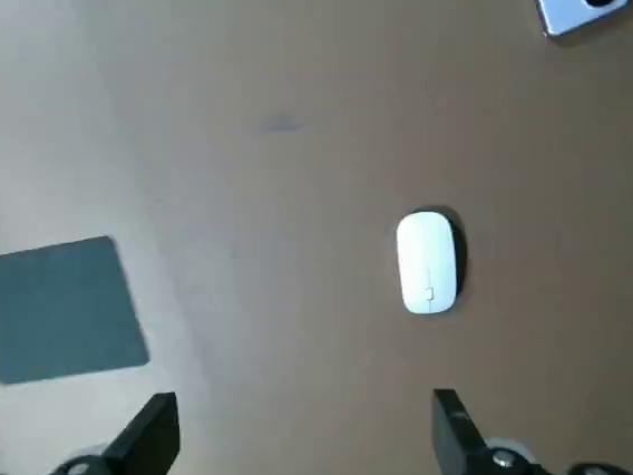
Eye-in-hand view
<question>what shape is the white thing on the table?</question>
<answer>a rounded, elongated oval</answer>
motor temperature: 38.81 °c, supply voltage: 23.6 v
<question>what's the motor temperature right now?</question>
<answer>38.81 °c</answer>
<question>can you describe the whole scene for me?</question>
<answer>a white computer mouse sits on a plain brownish surface, with a dark grey-green mat partly in view on the left. a corner of a light-blue or silvery object pokes in at the top right. two black gripper fingers show along the bottom edge.</answer>
<question>Not the pixel distance, the real one: how far is the mouse at x=427, y=260 from pixel x=195, y=163 in centimeters? Roughly is fine.</question>
<answer>27</answer>
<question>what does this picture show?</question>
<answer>it's a view from above of a mostly bare brown surface with a white mouse, part of a dark mat and the black fingers of a gripper.</answer>
<question>How much larger is the depth of pixel x=97, y=335 than that of pixel x=312, y=148 in centimeters? Roughly is fine.</question>
<answer>7</answer>
